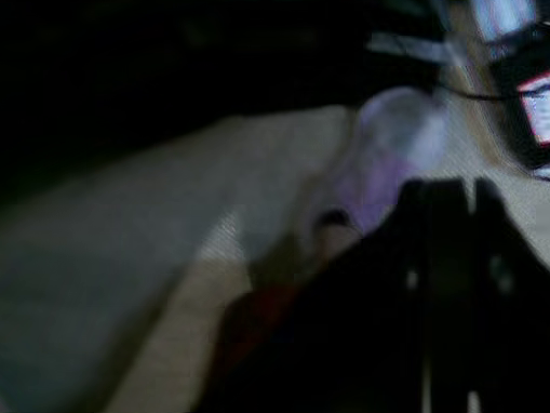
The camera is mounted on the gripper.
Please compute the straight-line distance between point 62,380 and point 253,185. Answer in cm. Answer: 11.8 cm.
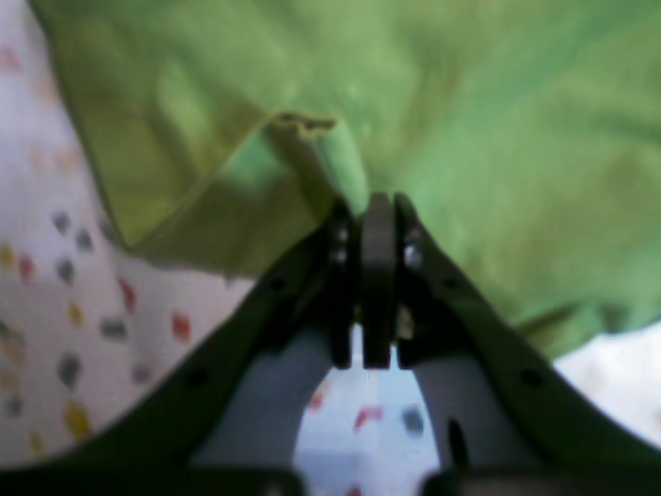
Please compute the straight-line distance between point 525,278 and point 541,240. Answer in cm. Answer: 1.4 cm.
